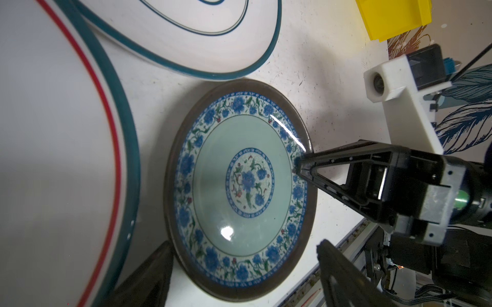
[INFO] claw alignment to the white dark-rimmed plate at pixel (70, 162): left 7.9 cm, up 4.8 cm
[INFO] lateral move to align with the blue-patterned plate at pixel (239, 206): left 0.4 cm
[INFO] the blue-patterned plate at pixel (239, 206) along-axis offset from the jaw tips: 3.9 cm
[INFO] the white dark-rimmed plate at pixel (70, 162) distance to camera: 7.8 cm
